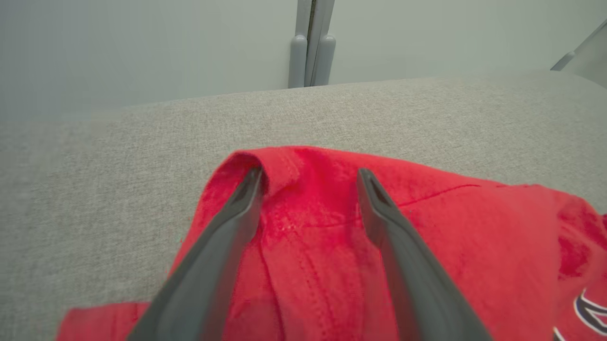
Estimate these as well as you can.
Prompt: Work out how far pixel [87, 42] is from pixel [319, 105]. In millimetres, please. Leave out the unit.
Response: 481

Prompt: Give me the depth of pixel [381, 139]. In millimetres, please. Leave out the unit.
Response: 189

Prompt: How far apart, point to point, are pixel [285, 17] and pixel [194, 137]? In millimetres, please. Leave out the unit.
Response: 421

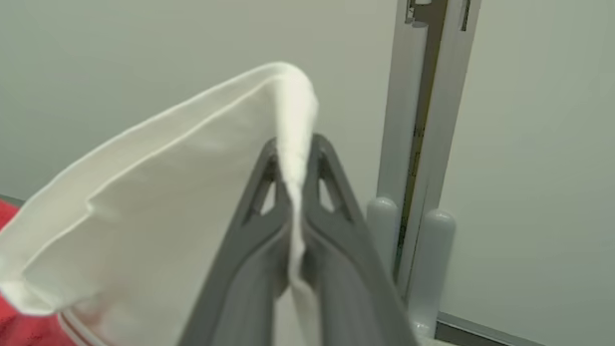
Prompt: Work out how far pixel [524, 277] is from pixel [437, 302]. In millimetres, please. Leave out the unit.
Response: 119

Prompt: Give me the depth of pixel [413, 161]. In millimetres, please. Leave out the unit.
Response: 613

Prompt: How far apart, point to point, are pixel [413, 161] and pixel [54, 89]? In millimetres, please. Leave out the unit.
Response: 534

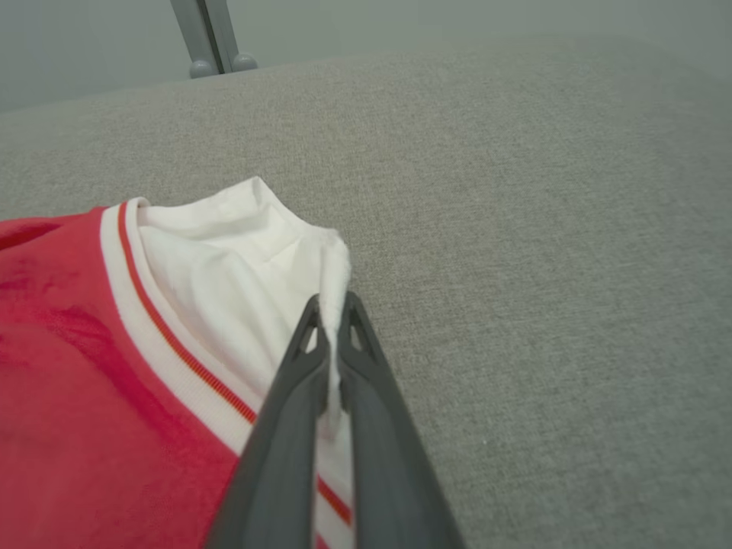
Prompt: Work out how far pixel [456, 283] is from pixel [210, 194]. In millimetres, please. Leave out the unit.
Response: 123

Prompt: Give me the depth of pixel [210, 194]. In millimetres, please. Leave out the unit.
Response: 180

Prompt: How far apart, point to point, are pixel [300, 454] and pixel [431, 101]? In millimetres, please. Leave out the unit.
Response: 231

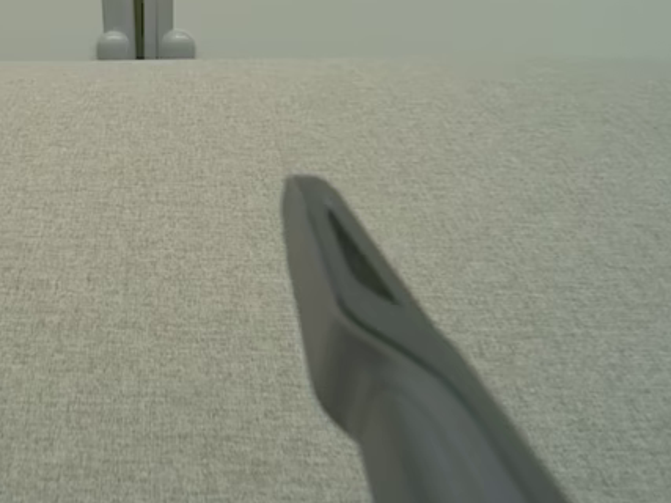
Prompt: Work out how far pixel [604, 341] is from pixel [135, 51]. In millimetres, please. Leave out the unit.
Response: 668

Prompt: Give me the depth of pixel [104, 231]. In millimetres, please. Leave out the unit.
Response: 313

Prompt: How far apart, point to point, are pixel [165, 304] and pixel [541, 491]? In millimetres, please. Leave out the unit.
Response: 226

